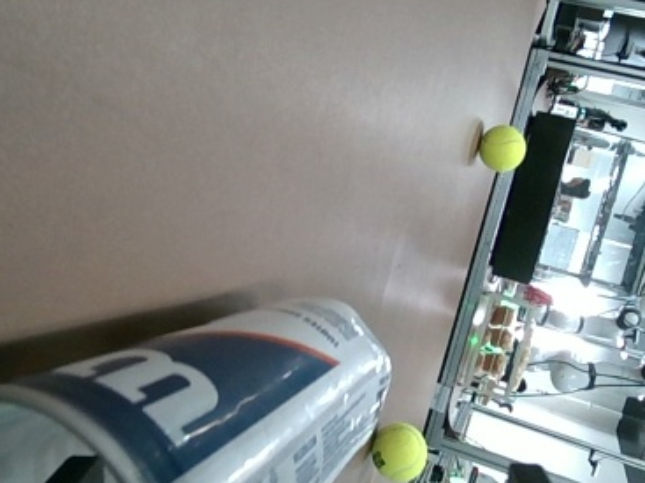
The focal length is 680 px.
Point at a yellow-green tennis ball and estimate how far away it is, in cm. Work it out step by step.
Position in the image: (401, 445)
Endpoints: (398, 424), (398, 480)
Size in the image = 480 - 424 = 56 px
Actual size: about 6.7 cm
Distance from the camera = focal length * actual size / size in the image = 680 * 6.7 / 56 = 81.4 cm
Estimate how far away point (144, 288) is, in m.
0.223
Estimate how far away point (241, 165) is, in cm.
26.8
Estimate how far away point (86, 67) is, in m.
0.168
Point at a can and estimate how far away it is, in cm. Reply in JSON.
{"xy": [222, 427], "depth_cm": 17.3}
